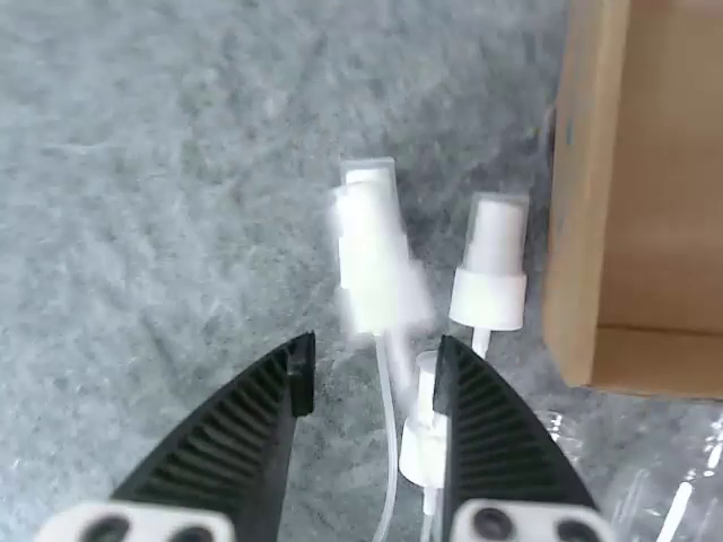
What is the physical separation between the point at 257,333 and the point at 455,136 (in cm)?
10.3

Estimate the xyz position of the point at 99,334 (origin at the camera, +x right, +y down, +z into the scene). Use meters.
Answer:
(-0.112, 0.026, 0.210)

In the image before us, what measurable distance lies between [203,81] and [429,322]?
0.12 meters

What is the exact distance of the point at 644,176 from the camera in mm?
172

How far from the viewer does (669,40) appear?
0.16 metres

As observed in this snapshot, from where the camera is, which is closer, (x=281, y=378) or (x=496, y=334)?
(x=281, y=378)

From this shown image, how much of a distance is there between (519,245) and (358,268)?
0.06m

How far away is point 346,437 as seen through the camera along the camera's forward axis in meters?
0.20

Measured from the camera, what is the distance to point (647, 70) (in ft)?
0.55

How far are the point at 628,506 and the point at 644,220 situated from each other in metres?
0.10

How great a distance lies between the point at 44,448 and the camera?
0.23m

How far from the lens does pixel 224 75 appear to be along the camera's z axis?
0.18 m

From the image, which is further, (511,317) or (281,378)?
(511,317)

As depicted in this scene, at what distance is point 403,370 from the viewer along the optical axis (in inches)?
7.40

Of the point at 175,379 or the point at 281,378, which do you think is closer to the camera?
the point at 281,378

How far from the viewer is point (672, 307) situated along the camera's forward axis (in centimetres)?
17.7

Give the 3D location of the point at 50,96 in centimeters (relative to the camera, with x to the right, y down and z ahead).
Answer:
(-12.4, -6.8, 19.6)

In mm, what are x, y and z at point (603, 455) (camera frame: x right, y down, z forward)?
(84, 66, 184)

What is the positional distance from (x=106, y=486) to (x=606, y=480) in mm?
205

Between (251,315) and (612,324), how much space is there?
13.2cm

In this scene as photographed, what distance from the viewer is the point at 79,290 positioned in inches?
8.20
